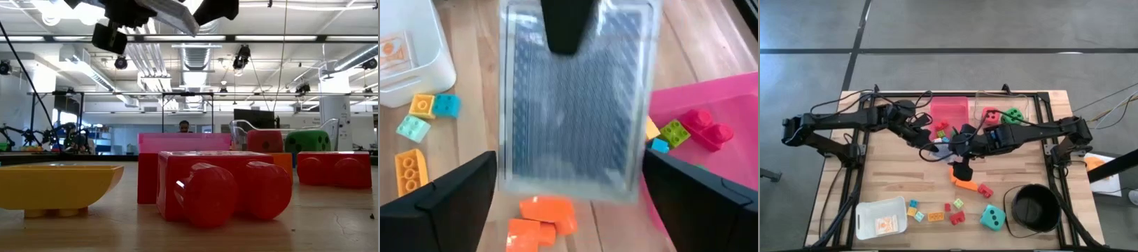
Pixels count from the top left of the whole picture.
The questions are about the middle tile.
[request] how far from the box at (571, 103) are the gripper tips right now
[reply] The fingertips are 29mm from the box at (571, 103).
